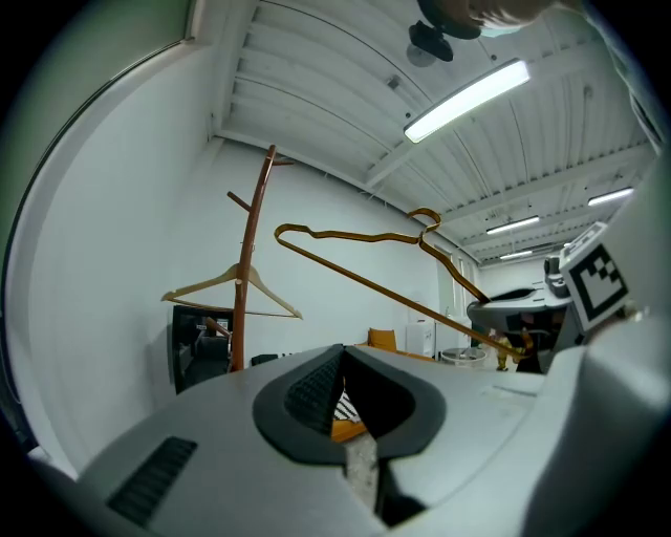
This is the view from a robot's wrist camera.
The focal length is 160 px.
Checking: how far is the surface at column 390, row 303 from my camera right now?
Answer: 205 centimetres
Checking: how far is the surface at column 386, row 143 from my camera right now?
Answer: 150 centimetres
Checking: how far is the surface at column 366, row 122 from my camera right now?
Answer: 128 centimetres
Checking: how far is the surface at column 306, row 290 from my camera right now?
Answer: 150 centimetres
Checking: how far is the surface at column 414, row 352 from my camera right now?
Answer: 188 centimetres
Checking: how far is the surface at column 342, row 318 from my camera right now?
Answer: 164 centimetres
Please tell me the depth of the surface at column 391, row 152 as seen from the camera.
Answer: 157 centimetres
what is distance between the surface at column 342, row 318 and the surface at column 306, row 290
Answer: 50 centimetres
